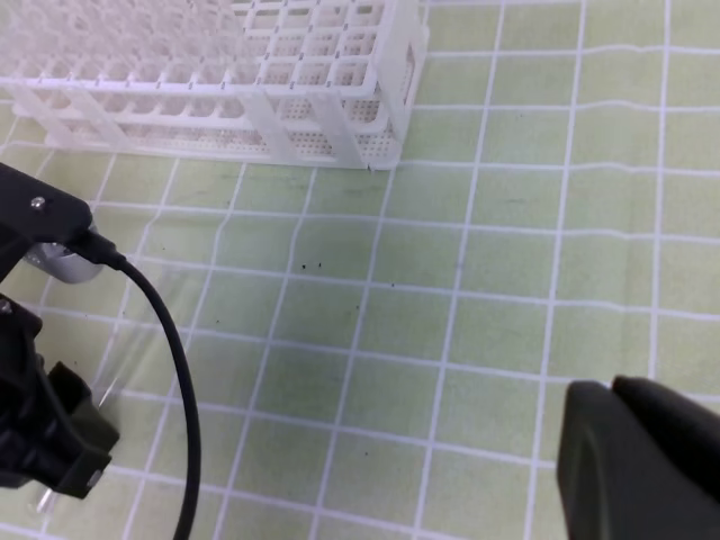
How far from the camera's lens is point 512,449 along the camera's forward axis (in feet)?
1.029

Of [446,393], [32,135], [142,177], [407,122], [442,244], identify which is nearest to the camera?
[446,393]

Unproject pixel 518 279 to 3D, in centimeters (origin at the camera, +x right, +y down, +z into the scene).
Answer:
(8.6, -0.5, 34.6)

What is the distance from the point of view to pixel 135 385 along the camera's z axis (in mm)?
374

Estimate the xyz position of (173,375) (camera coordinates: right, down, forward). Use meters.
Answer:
(-0.094, 0.046, 0.371)

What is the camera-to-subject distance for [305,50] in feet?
1.171

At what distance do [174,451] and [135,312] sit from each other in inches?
3.46

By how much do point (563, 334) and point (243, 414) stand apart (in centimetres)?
16.4

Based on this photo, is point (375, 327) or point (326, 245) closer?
point (375, 327)

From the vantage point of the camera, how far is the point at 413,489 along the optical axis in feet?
1.040

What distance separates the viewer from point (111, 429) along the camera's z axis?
364 millimetres

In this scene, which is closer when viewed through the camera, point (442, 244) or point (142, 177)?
point (442, 244)

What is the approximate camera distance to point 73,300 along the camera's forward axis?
40.7 centimetres

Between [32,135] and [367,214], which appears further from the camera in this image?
[32,135]

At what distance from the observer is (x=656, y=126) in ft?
1.191

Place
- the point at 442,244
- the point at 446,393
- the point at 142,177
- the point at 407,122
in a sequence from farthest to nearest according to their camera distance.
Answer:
the point at 142,177 > the point at 407,122 > the point at 442,244 > the point at 446,393

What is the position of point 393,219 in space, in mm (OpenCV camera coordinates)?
(25, -39, 379)

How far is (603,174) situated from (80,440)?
28.6cm

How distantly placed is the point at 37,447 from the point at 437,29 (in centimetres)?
32.4

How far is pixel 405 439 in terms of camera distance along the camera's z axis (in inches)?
12.89

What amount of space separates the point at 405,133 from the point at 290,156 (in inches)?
2.69

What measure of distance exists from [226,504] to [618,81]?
30.5cm

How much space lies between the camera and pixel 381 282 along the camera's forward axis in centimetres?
36.5
